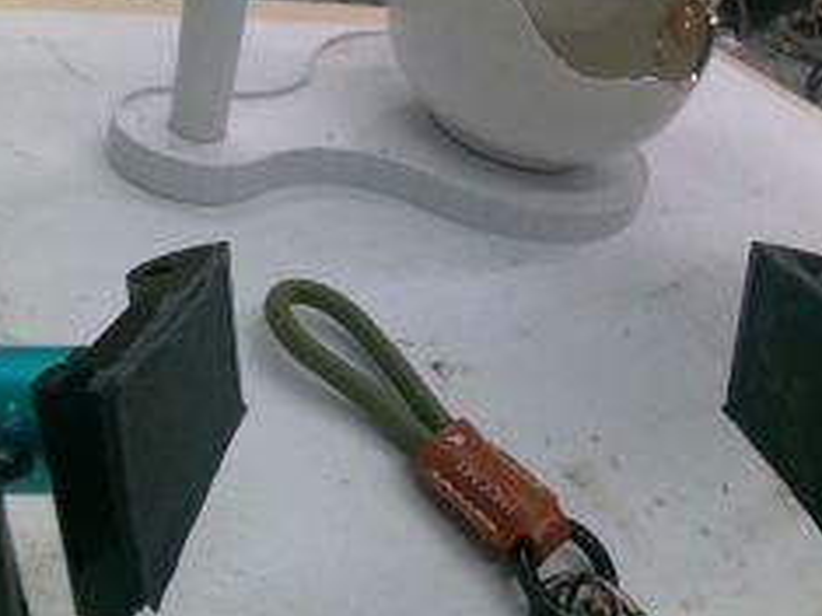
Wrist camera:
To move the keychain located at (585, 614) to the centre of the picture, should it be slid right or left?
[1] right
[2] left
=> 2
If the robot shifts sideways to the camera's left, does it go toward or away from the keychain?
[1] away from
[2] toward
=> 1
A scanner reads this picture one horizontal line at a time, beginning with the bottom line. Which of the keychain or the orange tag located at (505, 505) does it reach first?
[1] the keychain
[2] the orange tag
=> 1
